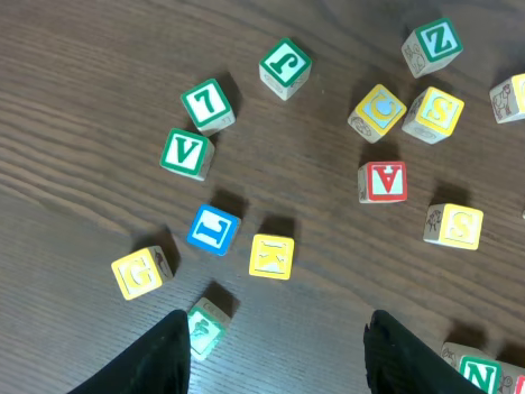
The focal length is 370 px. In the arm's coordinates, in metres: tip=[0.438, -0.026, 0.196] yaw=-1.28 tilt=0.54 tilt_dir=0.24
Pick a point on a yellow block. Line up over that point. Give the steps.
Yellow block: pixel (270, 256)
Where the gripper would land: (266, 269)
Error right in the image ≈ 0.003 m
Error up in the image ≈ 0.010 m
Image right, in the arm's axes = (cos(yaw), sin(yaw)) = (cos(-1.28), sin(-1.28)) = (0.287, -0.958)
Image up, in the arm's axes = (-sin(yaw), cos(yaw)) = (0.958, 0.287)
Move = error right × image right + error up × image up = 0.003 × (0.287, -0.958) + 0.010 × (0.958, 0.287) = (0.010, 0.000) m
Target = tip + move = (0.438, -0.026) + (0.010, 0.000) = (0.448, -0.026) m
Length of the move = √(0.010² + 0.000²) = 0.010 m
Already lined up (within 0.02 m)? 0.010 < 0.02, so yes
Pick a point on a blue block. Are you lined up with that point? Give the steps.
Blue block: pixel (213, 229)
Where the gripper would land: (266, 269)
Error right in the image ≈ -0.039 m
Error up in the image ≈ 0.028 m
Image right, in the arm's axes = (cos(yaw), sin(yaw)) = (cos(-1.28), sin(-1.28)) = (0.287, -0.958)
Image up, in the arm's axes = (-sin(yaw), cos(yaw)) = (0.958, 0.287)
Move = error right × image right + error up × image up = -0.039 × (0.287, -0.958) + 0.028 × (0.958, 0.287) = (0.016, 0.045) m
Target = tip + move = (0.438, -0.026) + (0.016, 0.045) = (0.454, 0.019) m
Length of the move = √(0.016² + 0.045²) = 0.048 m
Lined up (within 0.02 m)? 0.048 ≥ 0.02, so no
